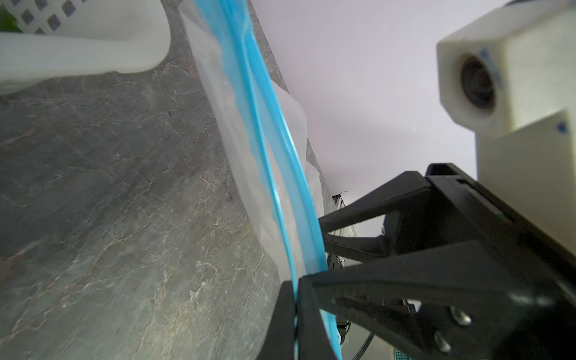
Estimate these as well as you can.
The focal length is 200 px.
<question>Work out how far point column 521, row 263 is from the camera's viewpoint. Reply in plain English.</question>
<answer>The z-distance from the camera to point column 521, row 263 is 7.0 cm.</answer>
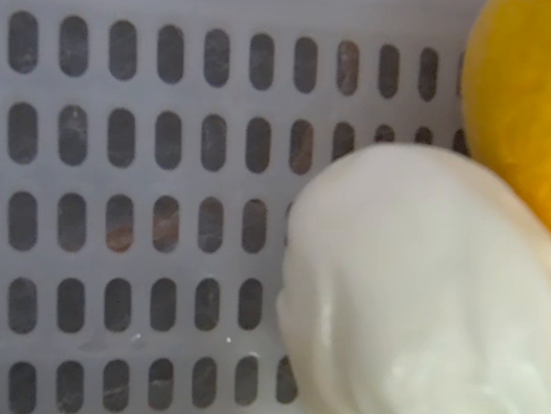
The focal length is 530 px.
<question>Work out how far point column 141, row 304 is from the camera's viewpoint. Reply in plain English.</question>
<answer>The z-distance from the camera to point column 141, row 304 is 10.3 cm.</answer>
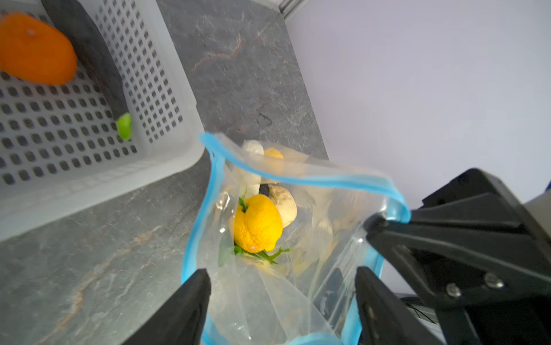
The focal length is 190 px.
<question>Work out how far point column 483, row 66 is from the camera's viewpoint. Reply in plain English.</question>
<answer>The z-distance from the camera to point column 483, row 66 is 42.4 cm.</answer>
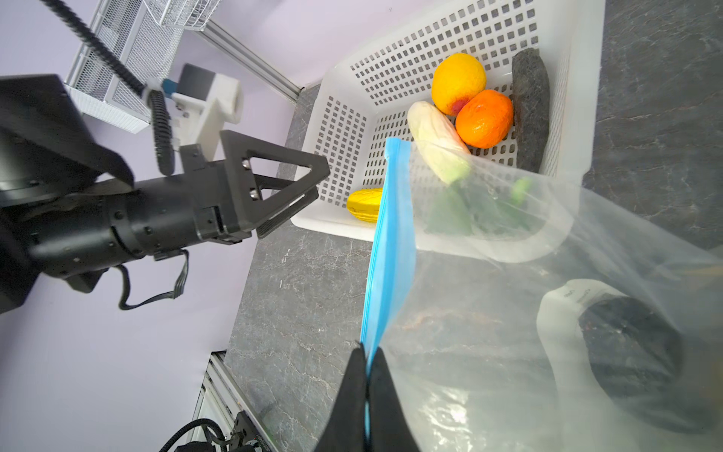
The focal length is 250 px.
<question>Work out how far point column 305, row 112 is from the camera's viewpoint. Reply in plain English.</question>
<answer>The z-distance from the camera to point column 305, row 112 is 67.7 cm.</answer>
